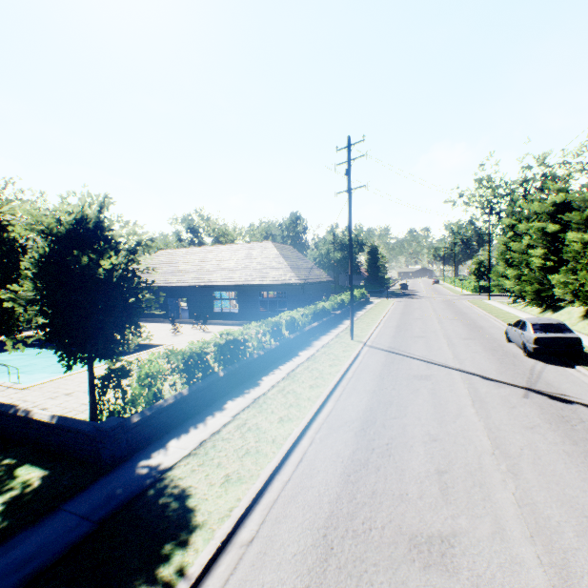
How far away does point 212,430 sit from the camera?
318 inches

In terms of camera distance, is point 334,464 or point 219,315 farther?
point 219,315

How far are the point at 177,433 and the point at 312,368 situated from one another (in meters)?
6.46

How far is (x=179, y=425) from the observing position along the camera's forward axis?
839 cm

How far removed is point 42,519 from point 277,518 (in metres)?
4.02

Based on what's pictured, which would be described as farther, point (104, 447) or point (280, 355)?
point (280, 355)

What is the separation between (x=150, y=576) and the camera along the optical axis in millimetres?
4135

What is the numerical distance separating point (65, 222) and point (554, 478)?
12213 millimetres

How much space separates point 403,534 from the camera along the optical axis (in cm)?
480

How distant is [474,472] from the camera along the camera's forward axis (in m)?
6.22

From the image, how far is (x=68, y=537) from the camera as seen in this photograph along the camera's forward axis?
4.80 meters

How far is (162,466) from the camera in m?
6.57

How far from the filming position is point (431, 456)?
22.2ft

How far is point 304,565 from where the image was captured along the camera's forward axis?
4.33 metres

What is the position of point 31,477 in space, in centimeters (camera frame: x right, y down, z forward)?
(-558, 393, 647)

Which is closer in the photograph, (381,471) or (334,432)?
(381,471)

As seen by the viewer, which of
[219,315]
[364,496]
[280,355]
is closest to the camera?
[364,496]

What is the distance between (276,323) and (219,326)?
11422mm

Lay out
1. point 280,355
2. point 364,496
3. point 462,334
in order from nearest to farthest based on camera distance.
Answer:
point 364,496 < point 280,355 < point 462,334

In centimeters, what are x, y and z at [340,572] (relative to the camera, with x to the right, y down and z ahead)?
(65, 387, 422)

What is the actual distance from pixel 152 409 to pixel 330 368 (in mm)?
7389

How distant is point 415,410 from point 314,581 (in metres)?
6.02

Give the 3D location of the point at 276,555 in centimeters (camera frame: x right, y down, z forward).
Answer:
(-25, 389, 452)
